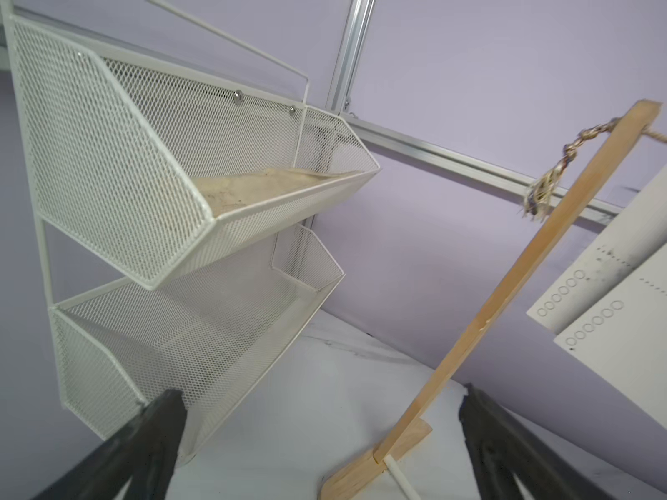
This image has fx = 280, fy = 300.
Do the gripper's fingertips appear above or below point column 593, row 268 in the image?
below
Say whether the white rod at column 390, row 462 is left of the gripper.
no
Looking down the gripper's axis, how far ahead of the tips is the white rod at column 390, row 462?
around 15.8 centimeters
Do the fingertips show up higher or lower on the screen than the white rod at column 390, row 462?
higher
